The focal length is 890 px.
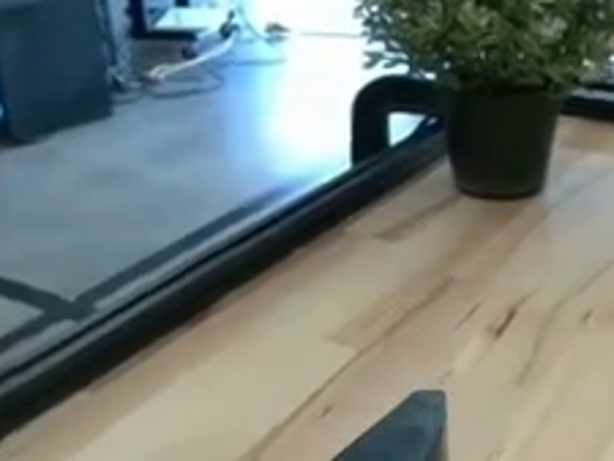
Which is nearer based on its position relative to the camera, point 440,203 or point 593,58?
point 593,58

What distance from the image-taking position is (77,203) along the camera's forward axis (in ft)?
10.635

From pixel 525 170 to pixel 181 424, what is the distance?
306mm

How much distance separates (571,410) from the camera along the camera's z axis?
37.5 centimetres

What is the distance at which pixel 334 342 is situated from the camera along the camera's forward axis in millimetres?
443

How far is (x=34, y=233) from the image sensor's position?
3.011m

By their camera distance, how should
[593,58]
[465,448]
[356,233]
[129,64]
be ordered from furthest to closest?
1. [129,64]
2. [356,233]
3. [593,58]
4. [465,448]

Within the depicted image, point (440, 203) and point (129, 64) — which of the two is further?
point (129, 64)

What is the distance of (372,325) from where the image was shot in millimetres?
455

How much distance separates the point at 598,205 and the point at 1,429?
0.385 m

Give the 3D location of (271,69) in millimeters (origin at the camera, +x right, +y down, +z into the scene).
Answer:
(-157, -820, 4672)

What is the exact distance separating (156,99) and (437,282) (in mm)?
3960

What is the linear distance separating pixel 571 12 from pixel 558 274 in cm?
15.2

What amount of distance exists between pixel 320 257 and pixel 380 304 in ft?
0.231

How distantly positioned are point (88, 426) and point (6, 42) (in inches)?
138.73

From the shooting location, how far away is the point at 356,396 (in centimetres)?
39.9

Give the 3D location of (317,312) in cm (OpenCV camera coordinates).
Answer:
(0.8, 4.4, 47.4)

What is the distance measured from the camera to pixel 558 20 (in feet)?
1.603

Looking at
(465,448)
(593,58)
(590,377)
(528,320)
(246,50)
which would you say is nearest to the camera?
(465,448)

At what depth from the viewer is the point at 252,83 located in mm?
4492

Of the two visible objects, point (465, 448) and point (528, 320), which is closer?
point (465, 448)

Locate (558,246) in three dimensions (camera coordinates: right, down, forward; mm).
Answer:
(154, 10, 524)

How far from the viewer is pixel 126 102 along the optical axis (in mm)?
4313
